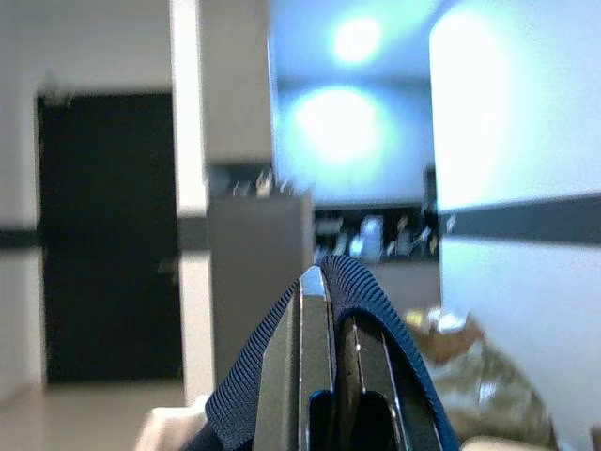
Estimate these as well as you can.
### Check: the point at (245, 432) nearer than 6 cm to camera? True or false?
False.

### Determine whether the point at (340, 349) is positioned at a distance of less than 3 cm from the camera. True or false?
False.

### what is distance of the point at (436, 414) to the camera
Around 6.7 cm.

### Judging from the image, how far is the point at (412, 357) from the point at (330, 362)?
About 1.7 cm apart.

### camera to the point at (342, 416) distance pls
Roughly 6.8 cm.

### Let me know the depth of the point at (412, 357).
Depth: 7.5 cm.

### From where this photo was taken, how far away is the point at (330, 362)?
It's roughly 7.2 cm from the lens.

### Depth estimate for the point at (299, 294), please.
Approximately 9.0 cm.

